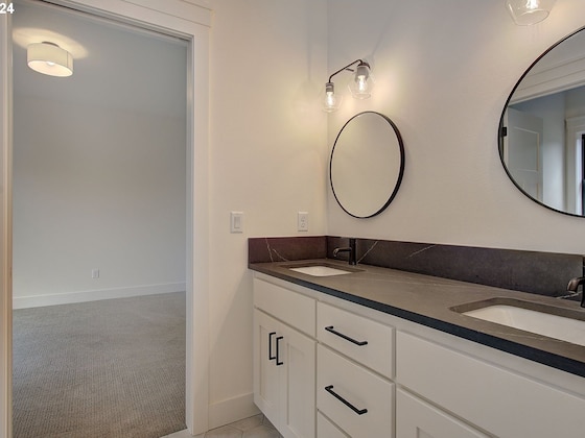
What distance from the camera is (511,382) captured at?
0.69 metres

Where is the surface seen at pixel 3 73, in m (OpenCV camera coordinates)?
(-1.16, -0.59, 1.37)

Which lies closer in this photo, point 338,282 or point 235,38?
point 338,282

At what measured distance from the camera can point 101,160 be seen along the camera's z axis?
15.2 ft

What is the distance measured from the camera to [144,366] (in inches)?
99.3

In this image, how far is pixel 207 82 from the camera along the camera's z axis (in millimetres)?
1774

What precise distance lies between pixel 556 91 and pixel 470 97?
12.1 inches

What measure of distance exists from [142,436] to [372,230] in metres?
1.61

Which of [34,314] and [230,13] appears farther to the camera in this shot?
[34,314]

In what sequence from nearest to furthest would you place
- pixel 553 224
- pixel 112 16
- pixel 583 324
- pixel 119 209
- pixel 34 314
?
pixel 583 324
pixel 553 224
pixel 112 16
pixel 34 314
pixel 119 209

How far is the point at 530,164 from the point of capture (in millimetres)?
1176

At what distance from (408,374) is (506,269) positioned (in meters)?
0.62

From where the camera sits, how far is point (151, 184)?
16.4 ft

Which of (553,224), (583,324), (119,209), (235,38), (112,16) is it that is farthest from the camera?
(119,209)

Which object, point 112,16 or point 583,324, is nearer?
point 583,324

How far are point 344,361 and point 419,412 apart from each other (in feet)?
1.08

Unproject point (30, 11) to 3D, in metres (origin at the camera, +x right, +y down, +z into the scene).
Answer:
(-1.79, -1.42, 2.32)

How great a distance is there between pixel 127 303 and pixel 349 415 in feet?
13.3

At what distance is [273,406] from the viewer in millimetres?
1672

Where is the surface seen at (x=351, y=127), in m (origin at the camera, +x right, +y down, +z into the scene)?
(0.36, -0.55, 1.99)

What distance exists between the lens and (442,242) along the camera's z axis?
1.48 meters

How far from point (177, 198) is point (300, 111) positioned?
11.9 ft

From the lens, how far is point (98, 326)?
348cm
